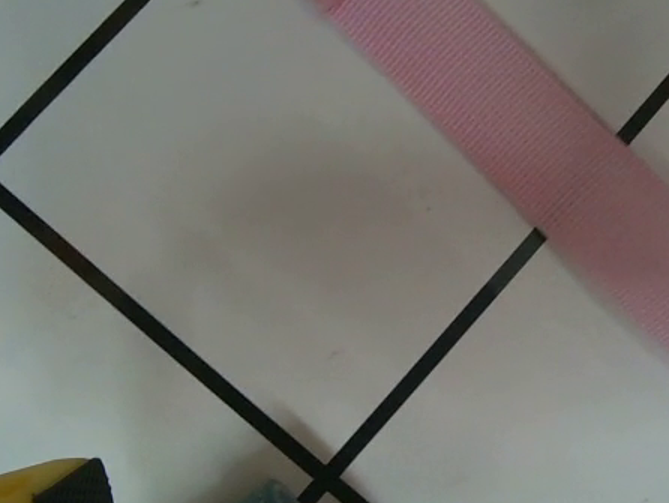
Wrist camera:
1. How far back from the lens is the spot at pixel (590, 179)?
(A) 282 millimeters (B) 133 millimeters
B
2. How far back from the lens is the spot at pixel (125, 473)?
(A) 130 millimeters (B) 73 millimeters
A
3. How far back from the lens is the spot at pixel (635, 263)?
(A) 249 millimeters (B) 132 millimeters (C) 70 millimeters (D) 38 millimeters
B
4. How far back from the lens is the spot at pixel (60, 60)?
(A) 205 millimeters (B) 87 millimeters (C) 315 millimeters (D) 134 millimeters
D
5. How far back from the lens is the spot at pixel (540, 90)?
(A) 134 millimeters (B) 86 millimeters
A
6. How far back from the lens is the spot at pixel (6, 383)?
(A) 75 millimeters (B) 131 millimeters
B
